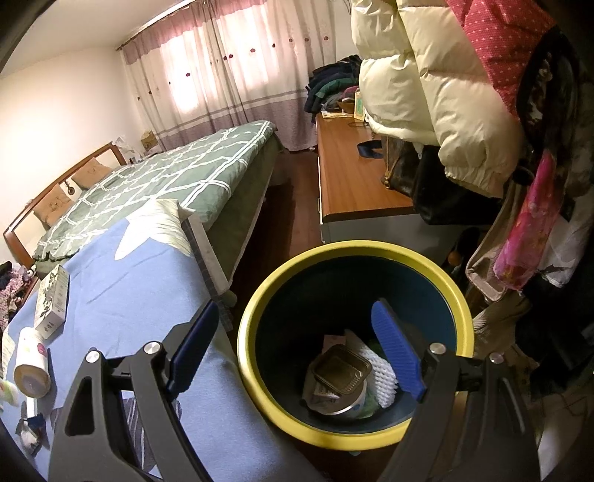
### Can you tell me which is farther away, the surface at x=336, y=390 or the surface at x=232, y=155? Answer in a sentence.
That would be the surface at x=232, y=155.

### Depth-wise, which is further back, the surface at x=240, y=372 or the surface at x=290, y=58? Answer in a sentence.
My answer is the surface at x=290, y=58.

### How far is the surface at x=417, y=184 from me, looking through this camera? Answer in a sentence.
The camera is 13.4 in from the surface at x=417, y=184.

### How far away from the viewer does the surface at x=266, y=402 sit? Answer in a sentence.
It's about 6.0 in away.

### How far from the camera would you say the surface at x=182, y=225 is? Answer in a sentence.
The depth is 16.1 in.

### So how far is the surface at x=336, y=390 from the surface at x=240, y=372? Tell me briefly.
About 6.5 in, straight-line.

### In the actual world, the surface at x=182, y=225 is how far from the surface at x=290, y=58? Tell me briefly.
About 104.4 in.

